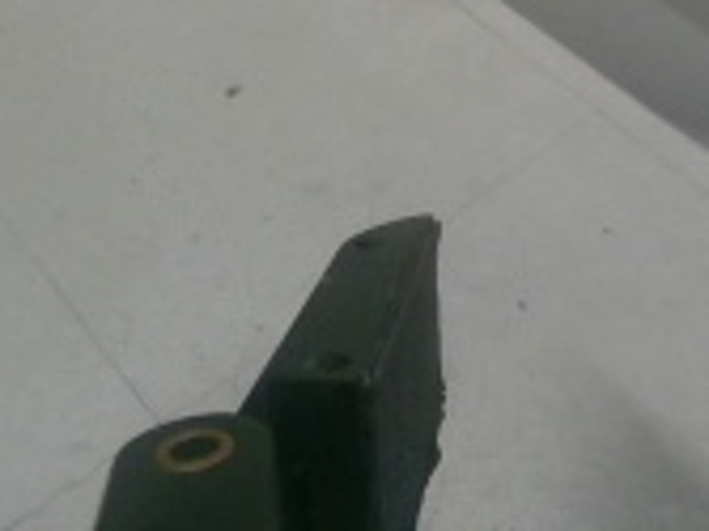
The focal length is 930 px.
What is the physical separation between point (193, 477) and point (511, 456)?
0.246ft

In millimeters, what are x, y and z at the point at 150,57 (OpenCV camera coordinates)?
(-38, -41, 191)

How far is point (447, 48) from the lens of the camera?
18.2 cm

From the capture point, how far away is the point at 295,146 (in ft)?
0.567

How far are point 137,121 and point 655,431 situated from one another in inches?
4.31

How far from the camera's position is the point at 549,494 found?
0.425 feet

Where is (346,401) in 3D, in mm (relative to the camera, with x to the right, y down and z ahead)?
(0, 10, 72)

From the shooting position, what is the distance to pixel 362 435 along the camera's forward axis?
72 mm

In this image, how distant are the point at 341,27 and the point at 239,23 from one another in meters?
0.021

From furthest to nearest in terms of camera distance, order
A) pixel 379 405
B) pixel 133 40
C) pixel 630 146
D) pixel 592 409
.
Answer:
pixel 133 40 → pixel 630 146 → pixel 592 409 → pixel 379 405

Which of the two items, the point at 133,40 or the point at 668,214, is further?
the point at 133,40

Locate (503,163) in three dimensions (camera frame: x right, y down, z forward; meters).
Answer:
(0.027, -0.018, 0.164)

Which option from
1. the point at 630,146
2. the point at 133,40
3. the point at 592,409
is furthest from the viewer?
the point at 133,40

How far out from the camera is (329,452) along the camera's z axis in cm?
7.3

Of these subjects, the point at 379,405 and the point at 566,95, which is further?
the point at 566,95

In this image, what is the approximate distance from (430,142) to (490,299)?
0.117ft

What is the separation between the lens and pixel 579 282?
0.148 meters

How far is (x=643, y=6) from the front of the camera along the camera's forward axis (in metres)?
0.182

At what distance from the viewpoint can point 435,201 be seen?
0.161m

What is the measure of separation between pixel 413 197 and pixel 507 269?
0.022 meters

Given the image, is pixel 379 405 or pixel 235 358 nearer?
pixel 379 405

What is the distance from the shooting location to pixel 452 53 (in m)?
0.181
